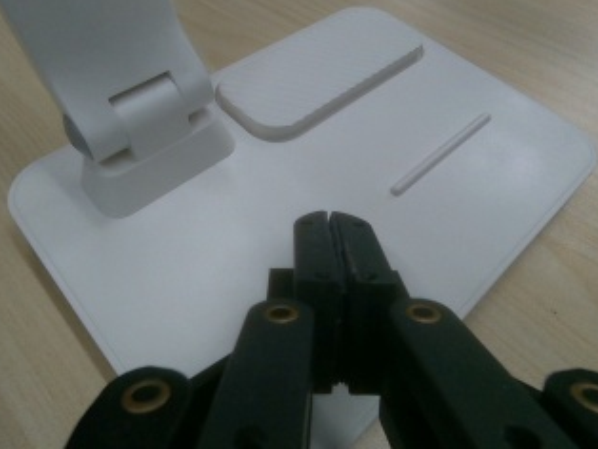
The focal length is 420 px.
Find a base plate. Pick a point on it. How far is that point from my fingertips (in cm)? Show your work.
Where the fingertips would meet: pixel (323, 245), depth ≈ 11.2 cm
Base plate: pixel (160, 273), depth ≈ 11.3 cm
Forward = object depth - fingertip depth = 11.3 - 11.2 = 0.1 cm
Right of the fingertips ≈ -4.4 cm
Down from the fingertips ≈ 0.8 cm
Total distance = √(forward² + right² + down²) = √(0.1² + (-4.4)² + 0.8²) = 4.5 cm
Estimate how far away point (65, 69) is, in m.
0.097
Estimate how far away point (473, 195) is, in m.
0.133
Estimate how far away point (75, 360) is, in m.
0.113
